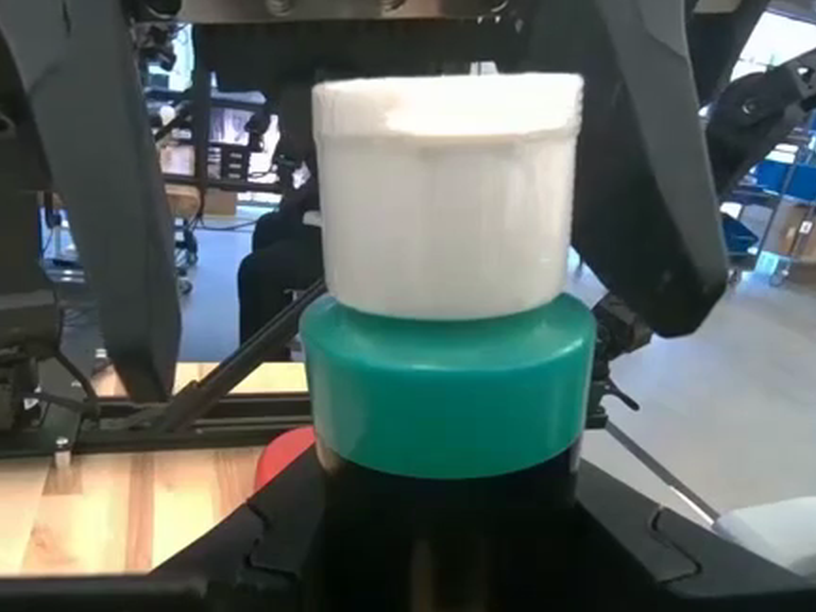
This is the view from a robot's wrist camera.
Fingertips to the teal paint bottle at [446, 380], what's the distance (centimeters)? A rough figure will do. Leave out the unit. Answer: 5
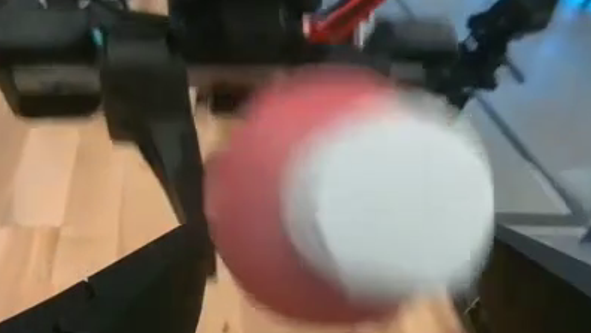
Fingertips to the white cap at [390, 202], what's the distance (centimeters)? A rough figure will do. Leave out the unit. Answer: 4
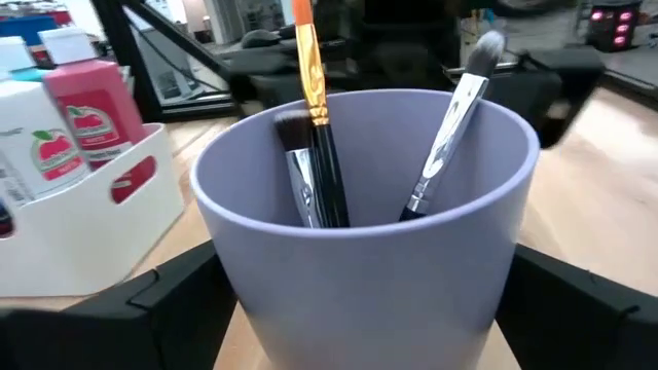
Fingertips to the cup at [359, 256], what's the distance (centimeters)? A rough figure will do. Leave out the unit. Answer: 6
